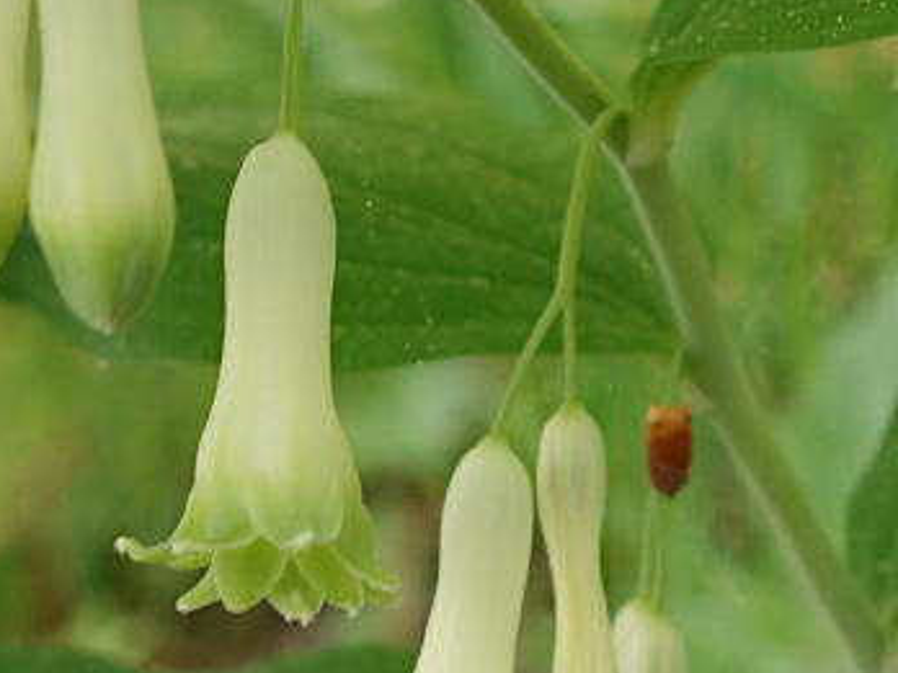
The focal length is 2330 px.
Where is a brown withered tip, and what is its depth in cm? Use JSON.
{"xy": [669, 447], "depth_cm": 11.3}
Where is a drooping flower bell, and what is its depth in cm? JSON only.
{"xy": [94, 94], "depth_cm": 8.7}
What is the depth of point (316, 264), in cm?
9.6
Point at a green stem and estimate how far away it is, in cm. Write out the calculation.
Location: (563, 269)
Edge pixels: (501, 431), (610, 107)
Apparent span = sqrt((610 - 501)^2 + (431 - 107)^2) = 342 px
Physical span: about 1.5 cm
Depth = focal length * physical span / apparent span = 2330 * 1.5 / 342 = 10.2 cm
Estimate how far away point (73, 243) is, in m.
0.084
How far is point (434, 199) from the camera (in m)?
0.121
